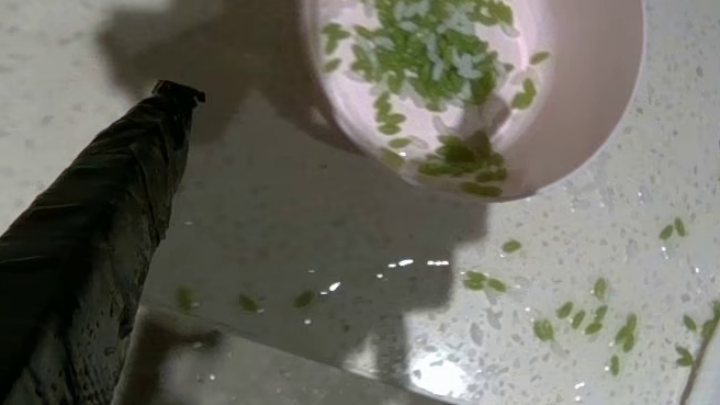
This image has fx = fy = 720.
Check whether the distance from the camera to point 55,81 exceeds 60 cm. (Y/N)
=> N.
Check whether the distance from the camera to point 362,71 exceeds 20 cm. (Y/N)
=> Y.
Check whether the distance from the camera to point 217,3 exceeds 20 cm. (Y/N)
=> Y.
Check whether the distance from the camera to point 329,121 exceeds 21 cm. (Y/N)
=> Y.
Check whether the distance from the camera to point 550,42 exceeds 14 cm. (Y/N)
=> Y.
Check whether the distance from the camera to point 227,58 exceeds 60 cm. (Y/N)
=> N.
